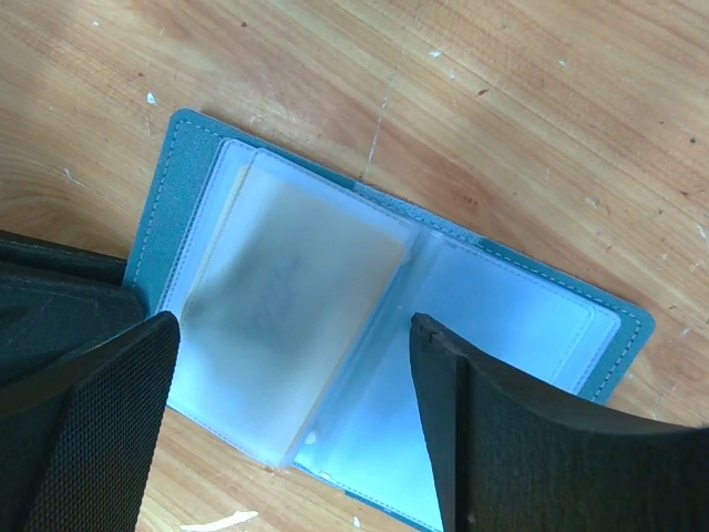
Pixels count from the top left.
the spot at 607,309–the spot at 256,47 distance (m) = 0.133
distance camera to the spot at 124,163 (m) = 0.153
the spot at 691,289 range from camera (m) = 0.154
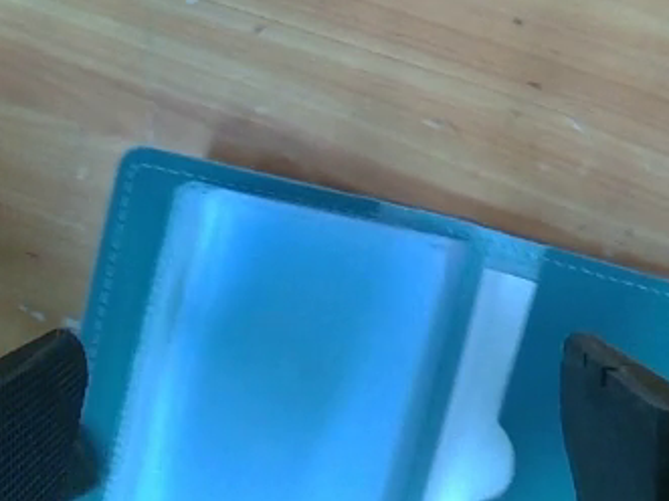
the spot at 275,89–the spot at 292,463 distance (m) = 0.086
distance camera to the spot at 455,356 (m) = 0.192
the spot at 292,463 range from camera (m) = 0.187
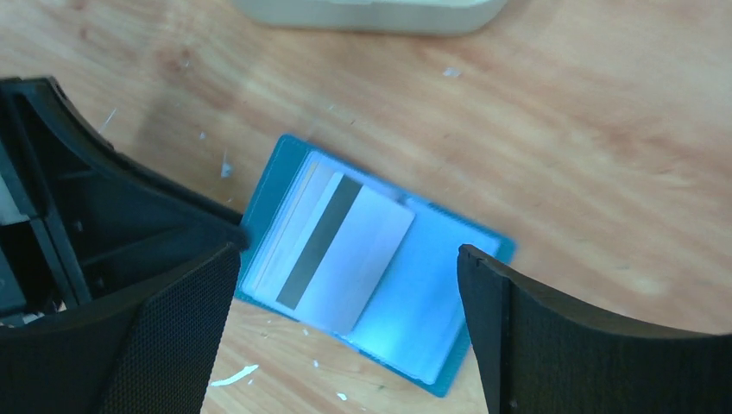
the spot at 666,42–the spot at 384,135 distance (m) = 0.180
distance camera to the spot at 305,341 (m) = 0.239
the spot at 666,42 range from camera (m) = 0.223
